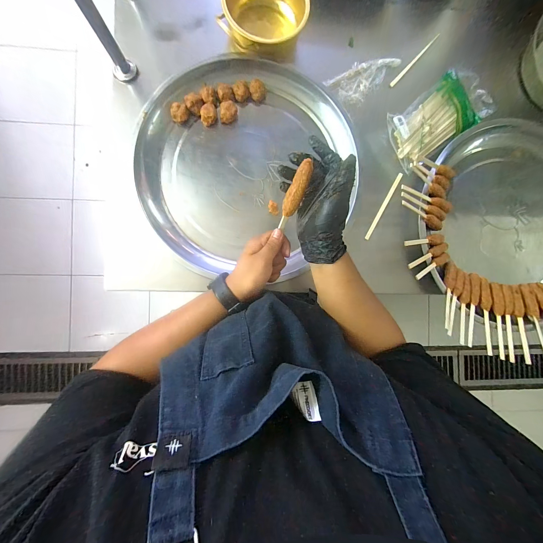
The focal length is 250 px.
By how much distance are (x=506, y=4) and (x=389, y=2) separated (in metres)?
0.28

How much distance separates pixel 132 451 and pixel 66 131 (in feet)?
5.80

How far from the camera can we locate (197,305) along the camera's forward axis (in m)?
0.36

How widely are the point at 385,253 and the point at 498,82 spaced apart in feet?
1.94

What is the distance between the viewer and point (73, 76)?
1.37 metres

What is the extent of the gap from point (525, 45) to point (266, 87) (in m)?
0.65

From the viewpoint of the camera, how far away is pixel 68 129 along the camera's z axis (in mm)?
1347

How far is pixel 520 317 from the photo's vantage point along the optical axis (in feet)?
1.89

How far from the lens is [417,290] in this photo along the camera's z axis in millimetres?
568

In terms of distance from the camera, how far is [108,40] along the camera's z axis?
1.529 ft

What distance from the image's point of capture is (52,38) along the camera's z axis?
1.40 m

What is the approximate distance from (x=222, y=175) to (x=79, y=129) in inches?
52.62

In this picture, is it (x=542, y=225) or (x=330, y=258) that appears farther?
(x=542, y=225)

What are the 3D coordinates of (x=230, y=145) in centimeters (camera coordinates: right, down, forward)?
(-9.2, -28.6, 56.6)

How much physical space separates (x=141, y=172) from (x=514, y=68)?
37.62 inches

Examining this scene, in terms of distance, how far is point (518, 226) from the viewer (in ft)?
2.00

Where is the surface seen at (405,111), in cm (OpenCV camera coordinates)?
(31.7, -37.8, 59.2)

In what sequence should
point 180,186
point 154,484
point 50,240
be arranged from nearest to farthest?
point 154,484 < point 180,186 < point 50,240

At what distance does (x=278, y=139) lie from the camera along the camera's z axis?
0.58m

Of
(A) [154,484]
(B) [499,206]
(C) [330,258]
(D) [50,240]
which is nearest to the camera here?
(A) [154,484]

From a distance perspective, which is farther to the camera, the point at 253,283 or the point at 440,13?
the point at 440,13

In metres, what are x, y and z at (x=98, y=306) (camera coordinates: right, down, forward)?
(-1.002, 0.201, 1.447)

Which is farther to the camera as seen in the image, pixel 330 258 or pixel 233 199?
pixel 233 199
